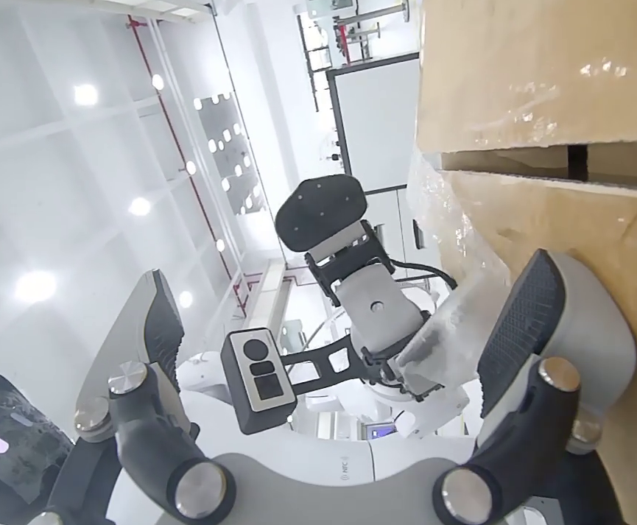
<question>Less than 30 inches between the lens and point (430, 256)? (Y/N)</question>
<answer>N.</answer>
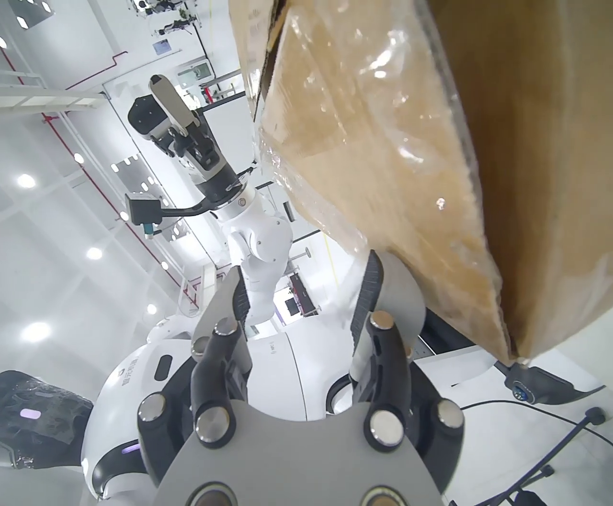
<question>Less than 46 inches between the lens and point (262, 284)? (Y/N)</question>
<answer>Y.</answer>
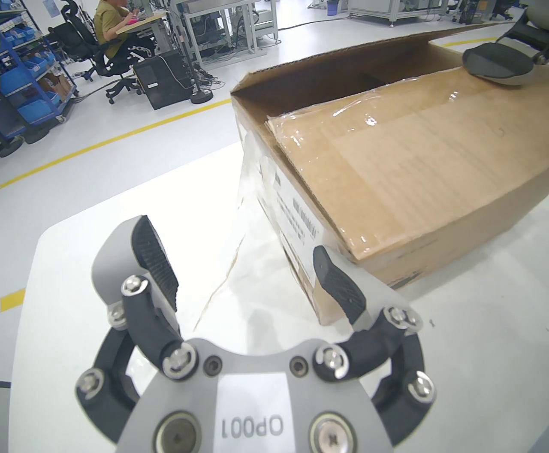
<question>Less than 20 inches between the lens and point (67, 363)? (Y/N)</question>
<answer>Y.</answer>
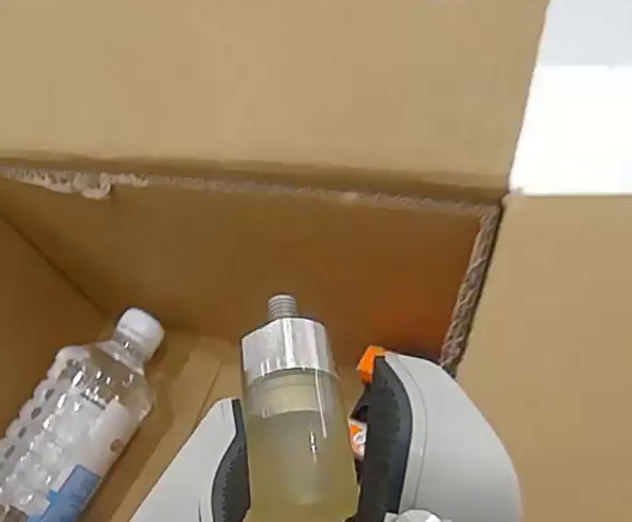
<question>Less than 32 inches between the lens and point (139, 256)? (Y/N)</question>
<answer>Y.</answer>
